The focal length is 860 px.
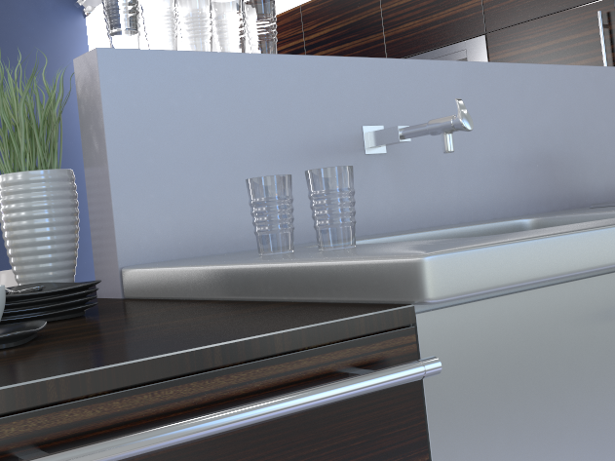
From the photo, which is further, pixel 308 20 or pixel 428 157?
pixel 308 20

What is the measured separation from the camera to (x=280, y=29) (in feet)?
21.0

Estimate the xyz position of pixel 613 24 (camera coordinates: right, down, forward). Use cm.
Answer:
(152, -103, 438)

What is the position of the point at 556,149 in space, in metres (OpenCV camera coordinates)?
(0.66, -0.22, 2.33)

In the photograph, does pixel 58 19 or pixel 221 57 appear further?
pixel 58 19

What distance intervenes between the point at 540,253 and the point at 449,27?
433cm

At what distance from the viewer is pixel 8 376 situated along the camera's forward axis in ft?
2.36

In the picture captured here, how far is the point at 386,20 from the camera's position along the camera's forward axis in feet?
18.3

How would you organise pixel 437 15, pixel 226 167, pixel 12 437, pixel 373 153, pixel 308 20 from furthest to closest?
1. pixel 308 20
2. pixel 437 15
3. pixel 373 153
4. pixel 226 167
5. pixel 12 437

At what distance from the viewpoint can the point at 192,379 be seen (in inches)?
30.6

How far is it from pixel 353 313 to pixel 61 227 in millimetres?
827

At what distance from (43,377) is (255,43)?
1.19 metres

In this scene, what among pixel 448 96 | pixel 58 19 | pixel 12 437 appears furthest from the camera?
pixel 58 19

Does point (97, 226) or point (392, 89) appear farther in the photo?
point (392, 89)

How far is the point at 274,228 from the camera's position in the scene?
4.24 ft

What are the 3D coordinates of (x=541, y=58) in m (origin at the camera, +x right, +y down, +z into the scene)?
(1.26, -0.93, 4.71)

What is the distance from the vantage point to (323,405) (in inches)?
32.0

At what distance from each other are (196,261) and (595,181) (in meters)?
1.45

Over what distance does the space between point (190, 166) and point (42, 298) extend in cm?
51

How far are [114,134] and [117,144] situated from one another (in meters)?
0.02

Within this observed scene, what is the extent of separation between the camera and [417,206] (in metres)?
1.99

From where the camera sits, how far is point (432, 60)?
2.04m

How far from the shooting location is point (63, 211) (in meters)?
1.58
